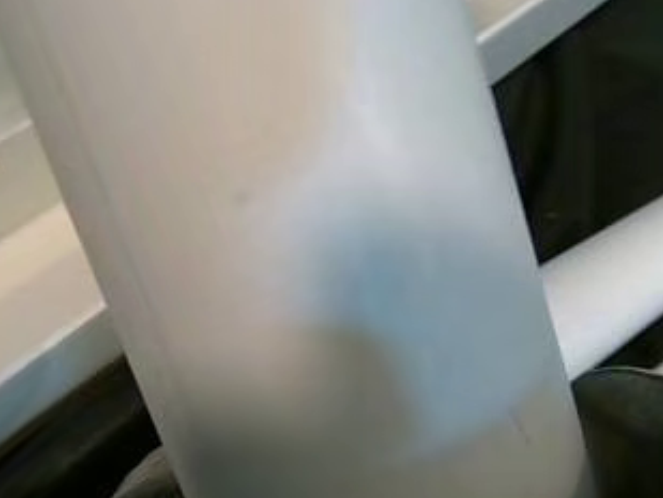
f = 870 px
Query: Can you tell how far the point at (243, 423) is from the camera, in m?
Result: 0.064
Query: Range to the point at (172, 258), in m?
Result: 0.062
Query: Let me know the depth of the point at (361, 490). Answer in m.
Result: 0.063
Query: How far off is the point at (264, 144) from whoever took this picture, in m?
Result: 0.061
